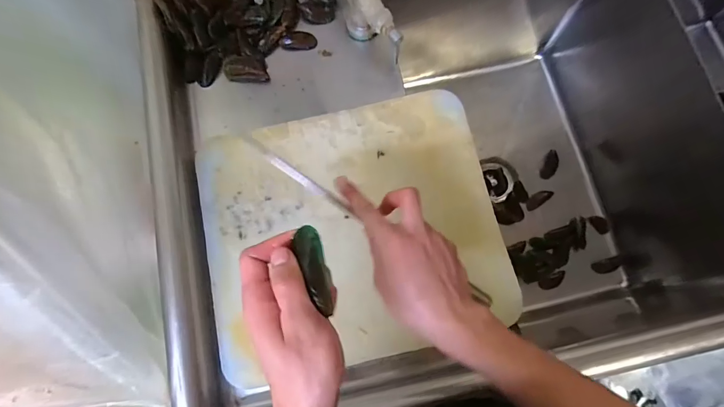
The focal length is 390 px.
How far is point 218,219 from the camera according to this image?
0.53 metres

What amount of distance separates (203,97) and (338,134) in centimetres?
23.2

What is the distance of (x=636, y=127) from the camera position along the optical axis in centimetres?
78.6

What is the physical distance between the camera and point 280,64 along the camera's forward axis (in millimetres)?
621

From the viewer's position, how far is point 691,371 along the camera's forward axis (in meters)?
0.92

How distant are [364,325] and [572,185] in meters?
0.66

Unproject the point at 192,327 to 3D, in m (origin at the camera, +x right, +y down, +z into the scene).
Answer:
(-0.209, 0.153, 0.475)

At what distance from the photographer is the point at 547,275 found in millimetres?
854

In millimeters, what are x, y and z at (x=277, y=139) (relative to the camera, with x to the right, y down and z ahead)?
(-124, -94, 567)

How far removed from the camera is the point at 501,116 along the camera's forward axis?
97.6 cm

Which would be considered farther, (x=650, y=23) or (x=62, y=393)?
(x=650, y=23)

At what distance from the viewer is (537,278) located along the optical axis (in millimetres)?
857

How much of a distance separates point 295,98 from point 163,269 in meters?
0.31

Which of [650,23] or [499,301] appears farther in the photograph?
[650,23]

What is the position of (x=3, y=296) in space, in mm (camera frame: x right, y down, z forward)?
(-294, 77, 317)

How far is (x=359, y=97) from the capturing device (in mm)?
610

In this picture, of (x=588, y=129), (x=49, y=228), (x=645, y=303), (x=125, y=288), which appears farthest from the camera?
(x=588, y=129)

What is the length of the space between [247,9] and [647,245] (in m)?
0.96

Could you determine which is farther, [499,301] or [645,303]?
[645,303]

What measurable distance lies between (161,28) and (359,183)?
37.6cm

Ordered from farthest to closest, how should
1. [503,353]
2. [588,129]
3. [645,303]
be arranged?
[588,129]
[645,303]
[503,353]

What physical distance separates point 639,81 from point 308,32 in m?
0.64

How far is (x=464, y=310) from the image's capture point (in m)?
0.35
